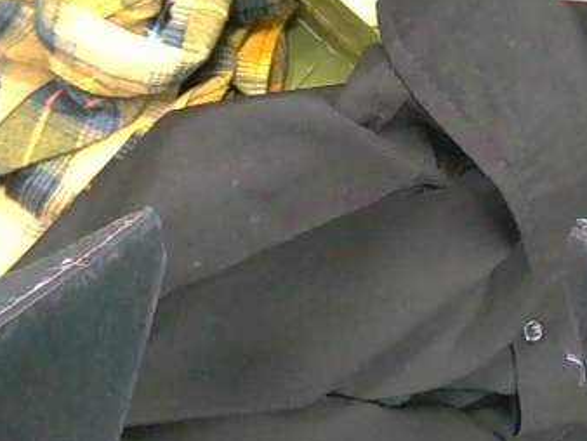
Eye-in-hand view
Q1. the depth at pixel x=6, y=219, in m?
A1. 0.383 meters

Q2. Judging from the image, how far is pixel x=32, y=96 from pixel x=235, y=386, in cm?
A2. 19.7 centimeters

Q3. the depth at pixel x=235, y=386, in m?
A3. 0.243 meters

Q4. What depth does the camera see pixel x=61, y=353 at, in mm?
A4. 112 millimeters

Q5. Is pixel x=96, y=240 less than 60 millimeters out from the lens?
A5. No

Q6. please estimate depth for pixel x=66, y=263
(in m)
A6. 0.121 meters

